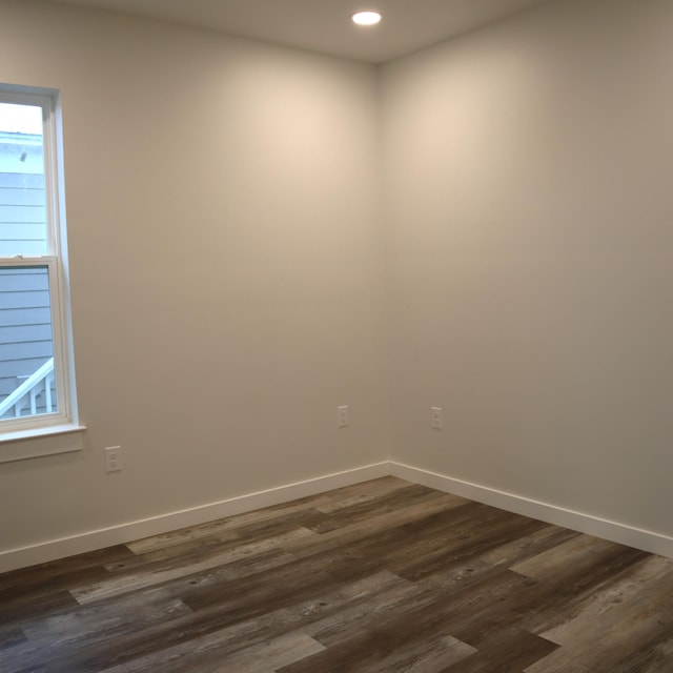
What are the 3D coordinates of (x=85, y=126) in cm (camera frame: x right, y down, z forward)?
(-112, -94, 321)

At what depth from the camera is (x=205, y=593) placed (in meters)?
2.83

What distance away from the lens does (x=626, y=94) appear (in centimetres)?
302

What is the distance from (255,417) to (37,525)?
3.82ft

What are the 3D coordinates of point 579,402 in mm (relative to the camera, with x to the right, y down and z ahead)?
(1121, 303, 3305)

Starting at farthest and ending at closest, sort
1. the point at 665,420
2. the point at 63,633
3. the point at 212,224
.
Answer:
the point at 212,224
the point at 665,420
the point at 63,633

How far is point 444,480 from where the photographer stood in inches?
159

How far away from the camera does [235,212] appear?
12.1ft

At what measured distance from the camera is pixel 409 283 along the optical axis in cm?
412

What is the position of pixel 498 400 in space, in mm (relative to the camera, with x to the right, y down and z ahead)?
(835, 327, 3691)

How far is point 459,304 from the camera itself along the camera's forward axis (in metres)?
3.84

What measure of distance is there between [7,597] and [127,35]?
2.48 metres

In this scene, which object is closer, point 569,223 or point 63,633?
point 63,633

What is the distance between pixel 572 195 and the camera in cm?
325

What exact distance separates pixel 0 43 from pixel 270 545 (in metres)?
2.46

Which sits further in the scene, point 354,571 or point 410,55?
point 410,55

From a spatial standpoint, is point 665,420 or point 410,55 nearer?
point 665,420

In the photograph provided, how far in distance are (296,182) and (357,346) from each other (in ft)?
3.27

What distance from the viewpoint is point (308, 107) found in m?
3.92

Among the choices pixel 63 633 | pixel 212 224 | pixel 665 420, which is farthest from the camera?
pixel 212 224

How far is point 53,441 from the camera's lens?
317cm

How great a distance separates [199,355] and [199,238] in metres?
0.59

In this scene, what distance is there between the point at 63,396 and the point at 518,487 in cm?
226
